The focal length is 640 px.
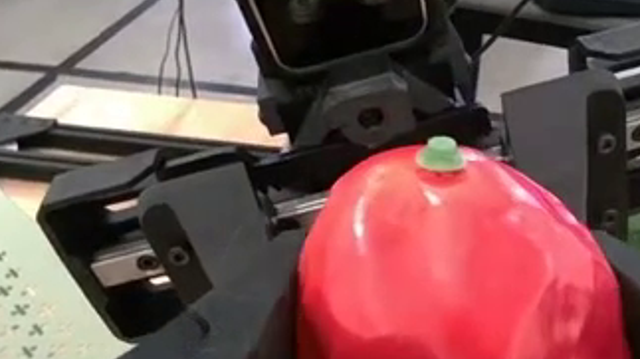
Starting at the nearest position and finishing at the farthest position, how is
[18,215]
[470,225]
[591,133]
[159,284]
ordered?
[470,225] < [591,133] < [159,284] < [18,215]

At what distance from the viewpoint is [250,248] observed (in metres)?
0.158

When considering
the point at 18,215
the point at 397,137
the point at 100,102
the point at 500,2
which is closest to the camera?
the point at 397,137

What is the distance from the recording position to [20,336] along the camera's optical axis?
0.924ft

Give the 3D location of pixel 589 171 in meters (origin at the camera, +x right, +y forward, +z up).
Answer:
(0.068, 0.155, 0.002)

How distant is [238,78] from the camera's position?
2.749 metres

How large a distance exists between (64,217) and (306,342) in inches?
4.36

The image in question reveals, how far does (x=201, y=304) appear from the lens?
80 mm

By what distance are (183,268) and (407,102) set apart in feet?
0.237

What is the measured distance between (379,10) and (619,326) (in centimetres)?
10.9

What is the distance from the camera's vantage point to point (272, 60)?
0.174m

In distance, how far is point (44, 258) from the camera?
319 millimetres

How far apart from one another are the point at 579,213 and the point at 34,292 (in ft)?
0.811

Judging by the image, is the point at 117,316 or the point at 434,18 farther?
the point at 117,316

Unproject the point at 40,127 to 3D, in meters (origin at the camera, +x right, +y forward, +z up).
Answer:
(-0.278, 0.674, 0.053)

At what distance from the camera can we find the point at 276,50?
0.171 m

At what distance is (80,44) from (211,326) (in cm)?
319.6

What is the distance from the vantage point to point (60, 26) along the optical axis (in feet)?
10.392

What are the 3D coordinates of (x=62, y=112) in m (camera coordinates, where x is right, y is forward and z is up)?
(-0.283, 0.740, 0.076)

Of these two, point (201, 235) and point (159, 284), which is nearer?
point (201, 235)

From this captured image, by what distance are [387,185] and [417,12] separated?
0.305 feet

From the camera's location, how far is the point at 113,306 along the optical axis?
19.2cm

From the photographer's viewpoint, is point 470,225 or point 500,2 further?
point 500,2
